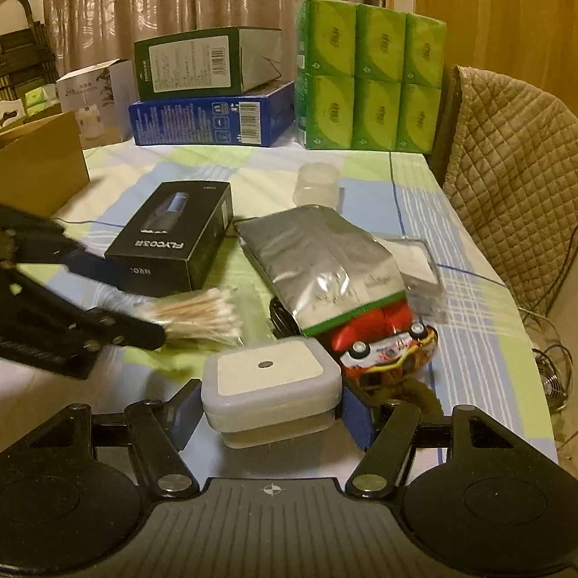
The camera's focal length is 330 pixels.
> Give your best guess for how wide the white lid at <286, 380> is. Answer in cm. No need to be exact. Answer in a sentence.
Measured across, the white lid at <286, 380> comes to 5 centimetres.
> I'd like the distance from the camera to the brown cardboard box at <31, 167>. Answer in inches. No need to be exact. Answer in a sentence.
From the lens, the brown cardboard box at <31, 167> is about 13 inches away.
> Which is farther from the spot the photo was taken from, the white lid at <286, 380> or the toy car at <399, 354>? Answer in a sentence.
Out of the white lid at <286, 380> and the toy car at <399, 354>, the one further from the camera is the toy car.
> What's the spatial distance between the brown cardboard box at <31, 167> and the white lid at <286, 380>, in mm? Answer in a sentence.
From the brown cardboard box at <31, 167> to the white lid at <286, 380> it is 433 millimetres.
